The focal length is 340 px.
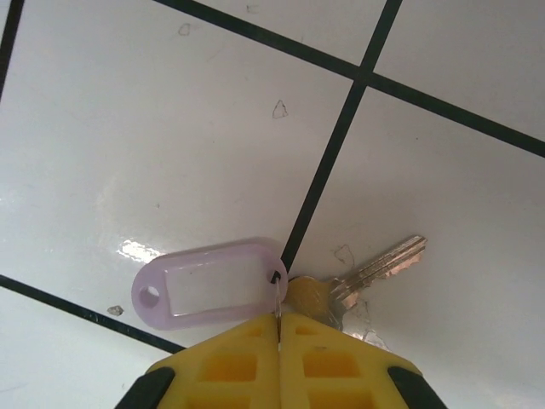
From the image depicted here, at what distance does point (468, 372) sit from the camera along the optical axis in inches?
4.18

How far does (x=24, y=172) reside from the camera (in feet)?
0.338

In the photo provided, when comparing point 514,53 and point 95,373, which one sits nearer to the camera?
point 514,53

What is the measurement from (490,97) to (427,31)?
0.026 meters

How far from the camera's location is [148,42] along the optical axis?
0.095m

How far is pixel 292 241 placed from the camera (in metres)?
0.102

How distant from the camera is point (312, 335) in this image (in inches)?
3.02

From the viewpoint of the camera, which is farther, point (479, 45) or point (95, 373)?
point (95, 373)

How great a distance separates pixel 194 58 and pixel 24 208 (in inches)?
2.80

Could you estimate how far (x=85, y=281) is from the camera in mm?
108

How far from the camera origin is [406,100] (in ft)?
0.310

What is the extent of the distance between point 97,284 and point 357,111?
0.097 meters

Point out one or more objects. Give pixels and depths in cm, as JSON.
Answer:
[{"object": "tagged key", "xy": [358, 273], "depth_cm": 10.3}]

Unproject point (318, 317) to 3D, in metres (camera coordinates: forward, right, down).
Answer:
(0.104, 0.015, 0.034)

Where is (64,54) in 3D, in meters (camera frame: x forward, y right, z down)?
(0.097, -0.061, -0.045)

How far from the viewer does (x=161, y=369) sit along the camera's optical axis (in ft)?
0.209

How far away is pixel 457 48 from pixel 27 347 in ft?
0.534
